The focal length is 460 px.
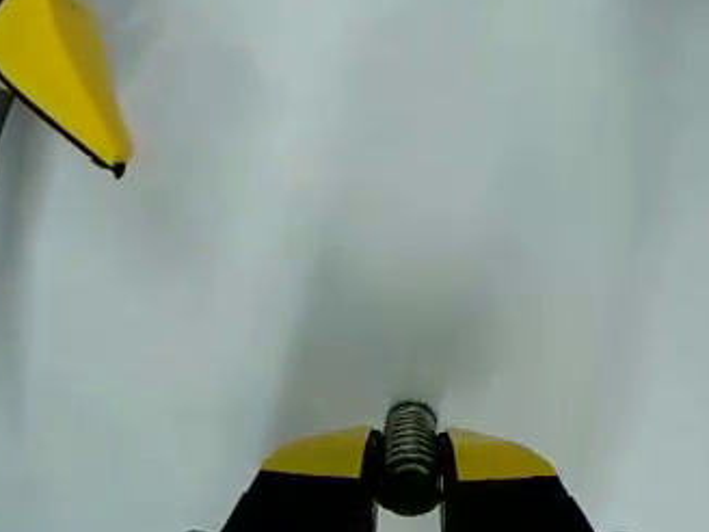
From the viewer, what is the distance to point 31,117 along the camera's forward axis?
17.7cm

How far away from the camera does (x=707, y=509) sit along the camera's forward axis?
0.415ft

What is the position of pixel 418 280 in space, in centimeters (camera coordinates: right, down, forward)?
(2.1, 0.5, 14.9)

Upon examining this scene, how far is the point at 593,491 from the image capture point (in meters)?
0.135

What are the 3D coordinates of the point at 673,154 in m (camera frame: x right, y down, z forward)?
(0.123, -0.042, 0.142)

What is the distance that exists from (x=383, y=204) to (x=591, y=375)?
0.306ft

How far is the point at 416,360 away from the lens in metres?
0.147

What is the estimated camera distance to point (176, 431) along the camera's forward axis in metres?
0.153

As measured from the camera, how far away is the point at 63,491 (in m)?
0.157

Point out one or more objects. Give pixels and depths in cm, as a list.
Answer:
- spring (409, 444): 11.1 cm

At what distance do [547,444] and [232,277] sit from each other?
0.123 metres

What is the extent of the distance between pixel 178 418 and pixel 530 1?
213 millimetres

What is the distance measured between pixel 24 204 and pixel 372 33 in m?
0.173

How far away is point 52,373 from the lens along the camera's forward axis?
162 mm

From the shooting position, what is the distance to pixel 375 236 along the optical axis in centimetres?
15.2
